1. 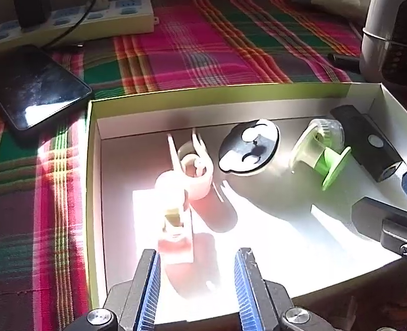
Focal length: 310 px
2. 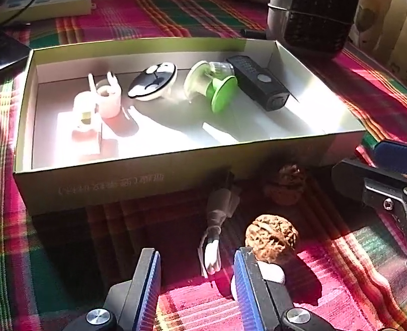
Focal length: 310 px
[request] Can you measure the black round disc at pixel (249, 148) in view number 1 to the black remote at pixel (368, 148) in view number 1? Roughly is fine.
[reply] 9 centimeters
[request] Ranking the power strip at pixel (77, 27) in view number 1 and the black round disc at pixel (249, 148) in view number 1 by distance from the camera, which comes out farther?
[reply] The power strip
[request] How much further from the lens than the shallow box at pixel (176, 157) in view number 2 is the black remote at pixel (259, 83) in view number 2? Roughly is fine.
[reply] 10 centimeters
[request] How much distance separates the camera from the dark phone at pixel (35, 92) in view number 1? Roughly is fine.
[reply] 24 centimeters
